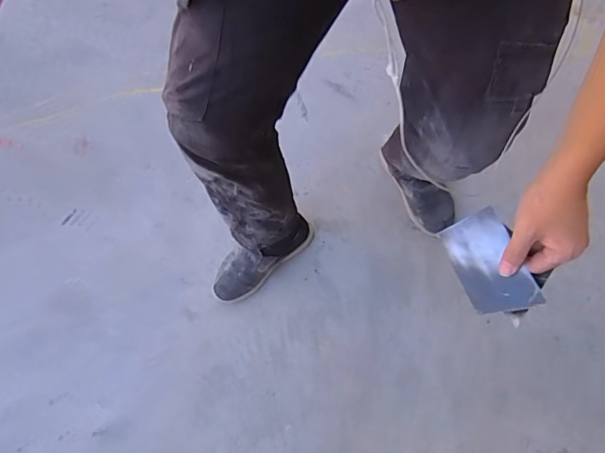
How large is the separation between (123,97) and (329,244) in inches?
27.61

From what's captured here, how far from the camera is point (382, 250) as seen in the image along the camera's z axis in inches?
41.92

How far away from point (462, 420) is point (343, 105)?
79.9 cm

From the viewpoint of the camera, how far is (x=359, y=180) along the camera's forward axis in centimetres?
112.4

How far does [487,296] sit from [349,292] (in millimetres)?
524

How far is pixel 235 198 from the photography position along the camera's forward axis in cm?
79.8

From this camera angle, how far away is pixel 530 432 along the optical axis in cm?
89.6

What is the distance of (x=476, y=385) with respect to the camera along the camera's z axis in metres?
0.937

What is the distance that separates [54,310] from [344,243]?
682mm

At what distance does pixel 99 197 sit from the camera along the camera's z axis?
1152mm

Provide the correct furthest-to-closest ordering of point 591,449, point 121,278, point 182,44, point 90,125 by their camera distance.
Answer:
point 90,125, point 121,278, point 591,449, point 182,44

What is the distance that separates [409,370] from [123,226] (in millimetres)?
744

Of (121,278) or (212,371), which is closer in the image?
(212,371)

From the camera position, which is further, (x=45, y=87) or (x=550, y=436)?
(x=45, y=87)

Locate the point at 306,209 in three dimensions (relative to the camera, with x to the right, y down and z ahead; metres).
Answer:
(0.009, -0.041, 1.105)

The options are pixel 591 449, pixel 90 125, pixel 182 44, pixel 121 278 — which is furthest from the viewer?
pixel 90 125

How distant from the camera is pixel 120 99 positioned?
1251mm

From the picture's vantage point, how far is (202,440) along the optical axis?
0.941m

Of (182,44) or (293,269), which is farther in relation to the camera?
(293,269)

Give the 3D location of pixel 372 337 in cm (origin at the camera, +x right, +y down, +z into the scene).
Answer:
(15.2, 24.2, 100.2)

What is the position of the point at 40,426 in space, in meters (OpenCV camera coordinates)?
(-0.547, 0.417, 0.958)

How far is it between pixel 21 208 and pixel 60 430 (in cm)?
55.2

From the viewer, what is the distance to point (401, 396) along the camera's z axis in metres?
0.952
